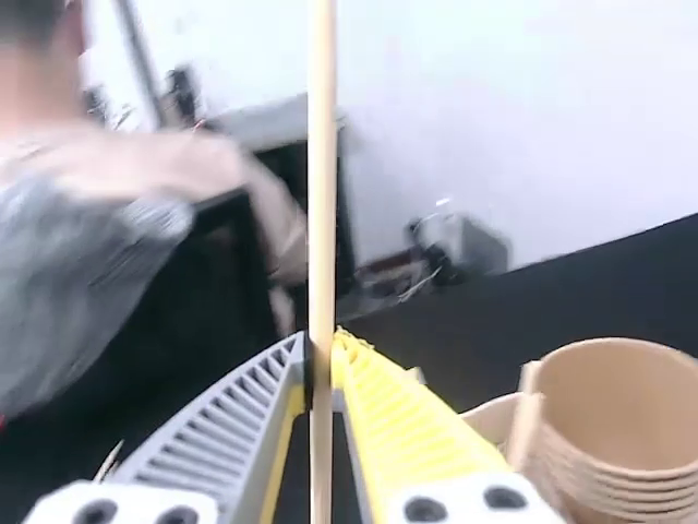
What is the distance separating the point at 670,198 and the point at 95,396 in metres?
0.867

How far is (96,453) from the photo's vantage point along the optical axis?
478 mm

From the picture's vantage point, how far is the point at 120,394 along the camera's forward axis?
0.536 meters

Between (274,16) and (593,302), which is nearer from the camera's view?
(593,302)

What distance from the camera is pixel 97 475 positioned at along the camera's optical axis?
454mm

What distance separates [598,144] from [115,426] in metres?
0.885

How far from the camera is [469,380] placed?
47.3 cm

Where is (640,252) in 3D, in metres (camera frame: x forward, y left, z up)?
(0.607, -0.359, 0.011)

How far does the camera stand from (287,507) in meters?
0.387

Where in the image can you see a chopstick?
[322, 164]

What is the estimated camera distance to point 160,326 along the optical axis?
0.542 meters

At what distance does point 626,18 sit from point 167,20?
1.380m

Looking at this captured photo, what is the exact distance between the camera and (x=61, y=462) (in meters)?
0.475

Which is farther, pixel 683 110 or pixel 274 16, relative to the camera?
pixel 274 16

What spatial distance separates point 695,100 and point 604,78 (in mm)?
167

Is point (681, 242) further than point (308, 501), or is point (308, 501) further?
point (681, 242)

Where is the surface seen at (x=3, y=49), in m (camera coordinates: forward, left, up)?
(0.516, 0.363, 0.223)

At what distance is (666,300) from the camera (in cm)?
52.1
